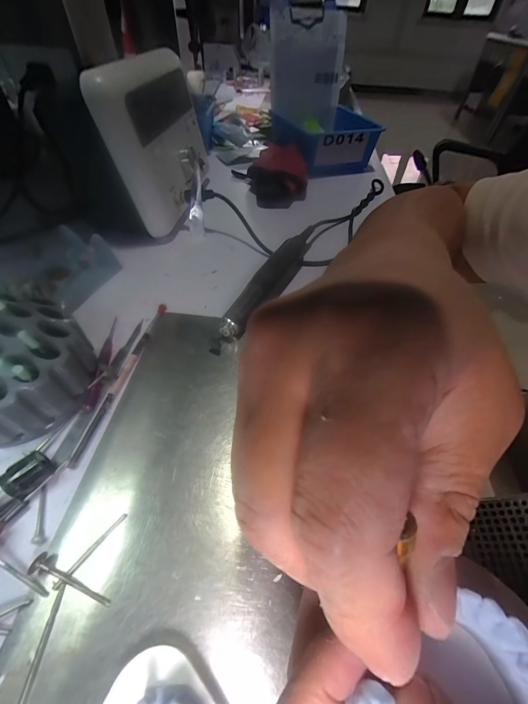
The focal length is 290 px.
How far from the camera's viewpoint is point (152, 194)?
0.337 metres

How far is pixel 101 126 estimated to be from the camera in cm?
27.5

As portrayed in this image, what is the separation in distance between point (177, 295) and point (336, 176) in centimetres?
40.9

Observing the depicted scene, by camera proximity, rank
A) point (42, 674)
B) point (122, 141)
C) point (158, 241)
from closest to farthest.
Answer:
point (42, 674) < point (122, 141) < point (158, 241)

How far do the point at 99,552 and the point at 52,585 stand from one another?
2.4 cm

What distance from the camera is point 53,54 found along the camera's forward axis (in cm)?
34.7

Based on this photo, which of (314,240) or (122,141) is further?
(314,240)

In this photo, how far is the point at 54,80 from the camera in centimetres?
36.2

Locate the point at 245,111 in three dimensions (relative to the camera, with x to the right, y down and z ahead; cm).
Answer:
(-4.8, -63.1, 76.1)

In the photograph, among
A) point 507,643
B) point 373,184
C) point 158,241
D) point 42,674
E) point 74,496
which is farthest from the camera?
point 373,184

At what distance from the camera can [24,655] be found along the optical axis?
0.137m

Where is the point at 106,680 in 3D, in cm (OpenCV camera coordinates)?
(-7.2, 15.0, 13.2)

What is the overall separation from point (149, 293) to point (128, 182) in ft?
0.410

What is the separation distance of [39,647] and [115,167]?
37.5 cm

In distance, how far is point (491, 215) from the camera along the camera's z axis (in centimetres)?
22.6

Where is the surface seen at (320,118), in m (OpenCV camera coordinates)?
(0.124, -0.512, 0.636)

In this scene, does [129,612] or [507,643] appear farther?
[129,612]

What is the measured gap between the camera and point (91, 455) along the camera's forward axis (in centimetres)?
19.7

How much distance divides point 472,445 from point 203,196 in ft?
1.261

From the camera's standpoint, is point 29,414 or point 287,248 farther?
point 287,248

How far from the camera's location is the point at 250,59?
3.983 ft

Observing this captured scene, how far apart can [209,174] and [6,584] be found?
1.836 ft

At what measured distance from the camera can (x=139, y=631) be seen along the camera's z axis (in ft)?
0.469
